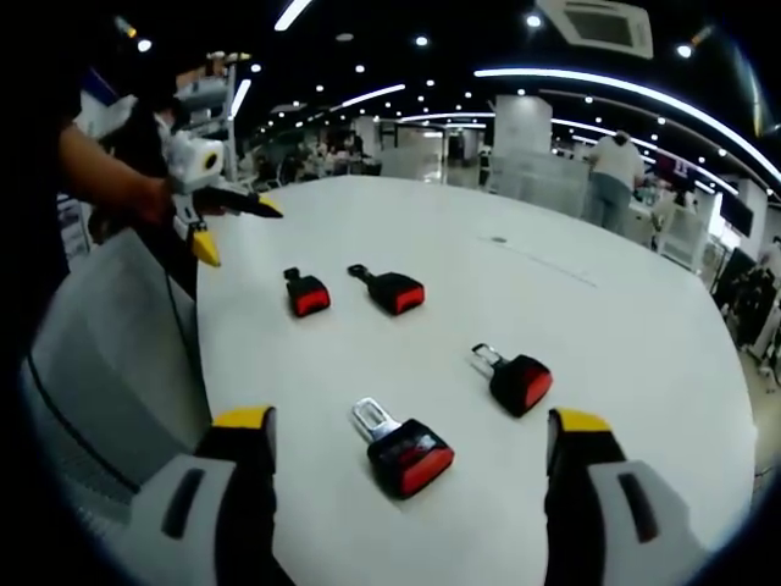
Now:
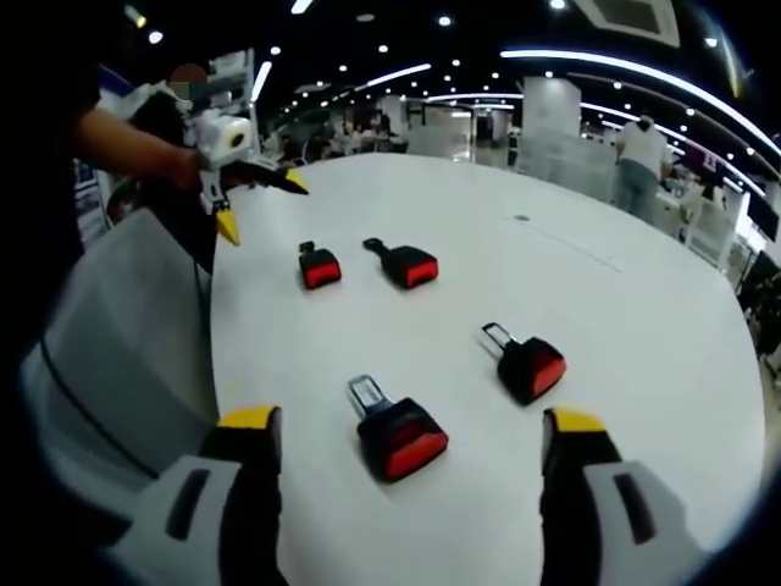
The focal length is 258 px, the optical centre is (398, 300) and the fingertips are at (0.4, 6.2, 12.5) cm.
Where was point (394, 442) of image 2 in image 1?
[404, 460]
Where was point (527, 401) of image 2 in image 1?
[520, 413]
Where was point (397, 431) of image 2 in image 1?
[406, 451]
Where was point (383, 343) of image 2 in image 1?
[379, 368]
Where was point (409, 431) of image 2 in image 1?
[417, 449]
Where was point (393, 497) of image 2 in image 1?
[407, 512]
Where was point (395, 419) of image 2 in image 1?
[403, 439]
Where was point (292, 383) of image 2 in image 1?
[293, 410]
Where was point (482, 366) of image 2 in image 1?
[475, 385]
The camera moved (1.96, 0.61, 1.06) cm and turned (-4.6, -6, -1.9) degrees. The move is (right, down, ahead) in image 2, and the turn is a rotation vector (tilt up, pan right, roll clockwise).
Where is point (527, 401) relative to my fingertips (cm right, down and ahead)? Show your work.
In image 1: (520, 413)
Lens distortion: large, but it has little effect on this depth
With the camera's turn undone = (520, 413) rotated by (4.6, 6, 1.9) degrees = (546, 399)
Disparity in x = 546 - 527 = 19 px
Pixels from centre = 546 - 398 = 148 px
Depth = (focal length · move right - pixels from centre · move ahead) / disparity = (258 · 1.96 - 148 · 1.06) / 19 = (505.68 - 156.88) / 19 = 348.8 / 19 = 18.4 cm
Right of the camera ≈ 10.8 cm
Down from the camera ≈ 8.4 cm
From the fingertips = (right, down, depth) - fingertips = (10.8, 8.4, 18.4) - (0.4, 6.2, 12.5) = (10.4, 2.2, 5.9) cm
Between the fingers? no
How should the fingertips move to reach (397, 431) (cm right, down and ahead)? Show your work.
In image 1: (406, 451)
Lens distortion: large, but it has little effect on this depth
With the camera's turn undone = (406, 451) rotated by (4.6, 6, 1.9) degrees = (428, 426)
Disparity in x = 428 - 397 = 31 px
Pixels from centre = 428 - 398 = 30 px
Depth = (focal length · move right - pixels from centre · move ahead) / disparity = (258 · 1.96 - 30 · 1.06) / 31 = (505.68 - 31.8) / 31 = 473.88 / 31 = 15.3 cm
Right of the camera ≈ -0.1 cm
Down from the camera ≈ 8.6 cm
From the fingertips = (right, down, depth) - fingertips = (-0.1, 8.6, 15.3) - (0.4, 6.2, 12.5) = (-0.5, 2.4, 2.8) cm
Between the fingers? no
